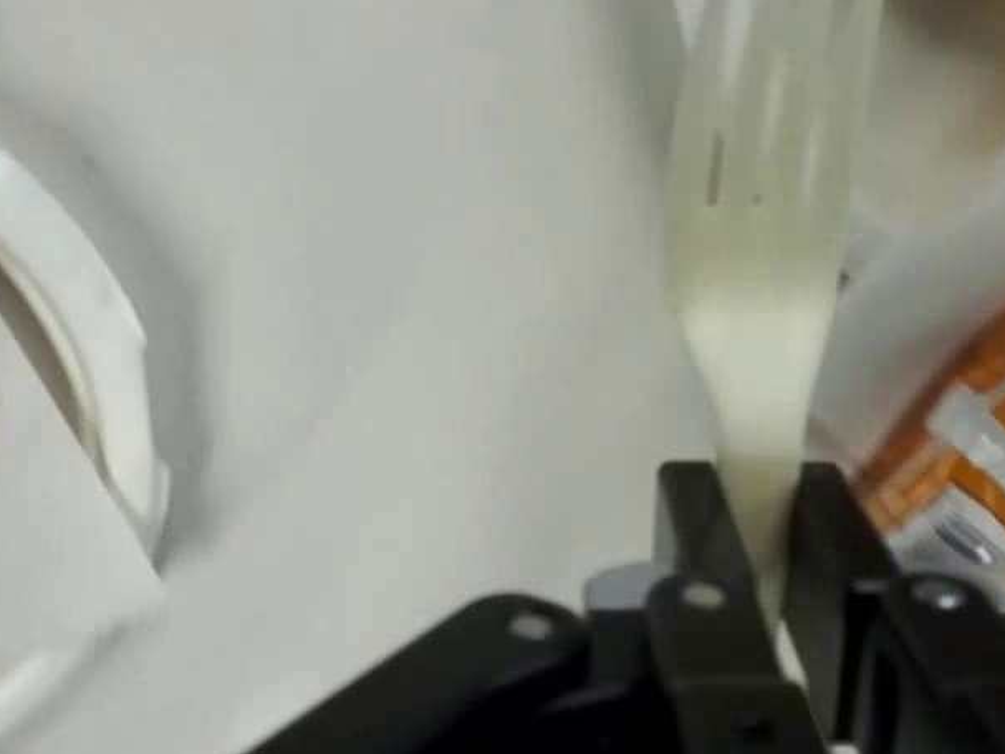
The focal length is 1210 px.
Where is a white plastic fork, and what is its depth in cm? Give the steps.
Location: (759, 319)
Opposite edges: (665, 253), (840, 280)
Size in pixels = √((840 − 665)² + (280 − 253)²) = 177 px
True size ≈ 2.4 cm
Distance = focal length × true size / size in pixels = 1210 × 2.4 / 177 = 16.4 cm
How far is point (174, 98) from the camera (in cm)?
21.0
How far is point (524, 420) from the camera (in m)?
0.27
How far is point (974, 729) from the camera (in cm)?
9.9
